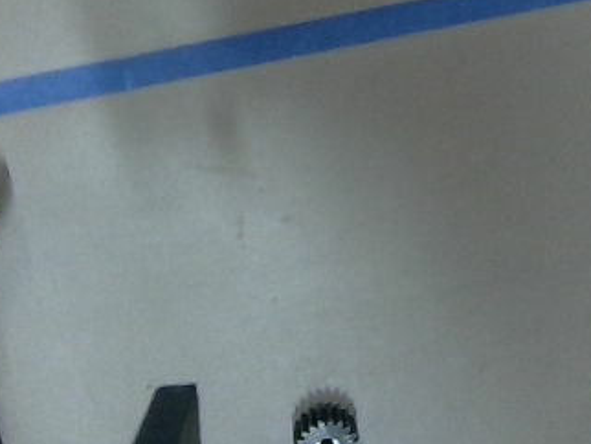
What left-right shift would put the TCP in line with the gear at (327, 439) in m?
left 0.014 m

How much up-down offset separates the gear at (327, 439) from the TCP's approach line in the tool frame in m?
down 0.061 m

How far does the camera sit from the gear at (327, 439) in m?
about 0.274 m

